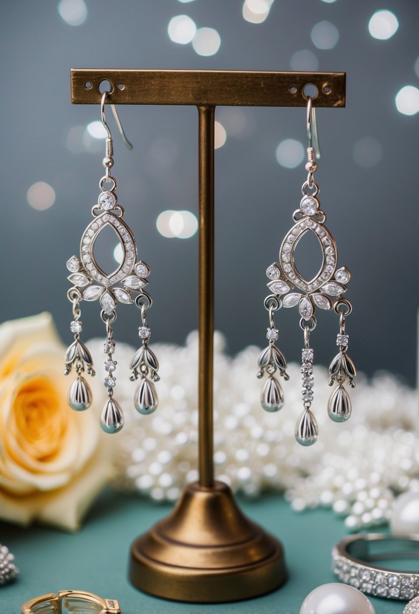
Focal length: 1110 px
Input: How far away from the viewer does the round brass stand base sit?
Output: 28.8 cm
Input: Work out how far the brass jewelry stand at <207, 507> is from the round brass stand base at <207, 552>.
Output: 1.3 cm
Input: Determine whether the brass jewelry stand at <207, 507> is located at a distance greater than 16 cm from the camera. Answer yes or no.
Output: yes
Input: How far into the scene is the silver chandelier earring at <307, 306>, counting from the camera?
Output: 27.5 cm
Input: How far back from the lens is the horizontal brass bar?
Output: 27.8 cm
Input: I want to know how far the teardrop silver dangle bead at <271, 395> is from the camera.
Output: 27.9 cm
Input: What is the depth value of the spot at pixel <222, 95>?
Output: 27.8 cm
Input: Is the gap between the camera and the spot at pixel <205, 385> smaller than 50 cm? Answer yes or no.
Output: yes
